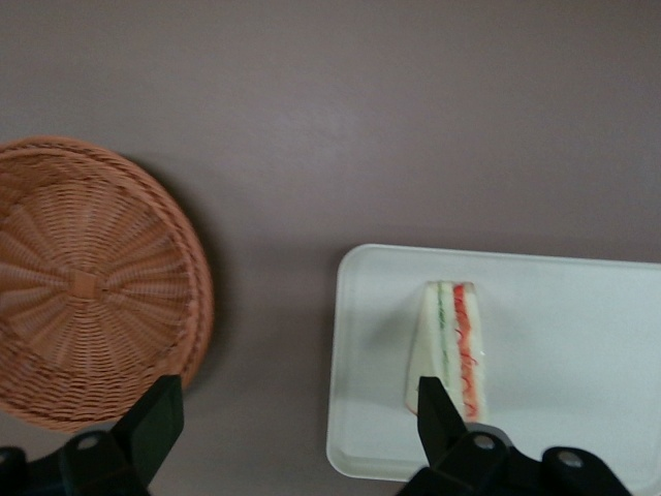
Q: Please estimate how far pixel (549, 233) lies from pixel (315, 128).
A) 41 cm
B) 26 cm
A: B
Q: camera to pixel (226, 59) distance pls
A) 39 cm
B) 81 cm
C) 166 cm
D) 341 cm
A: A
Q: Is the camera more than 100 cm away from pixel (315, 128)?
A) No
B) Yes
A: A
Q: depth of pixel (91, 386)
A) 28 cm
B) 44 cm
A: B
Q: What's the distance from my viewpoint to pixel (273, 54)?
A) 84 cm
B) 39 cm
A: B
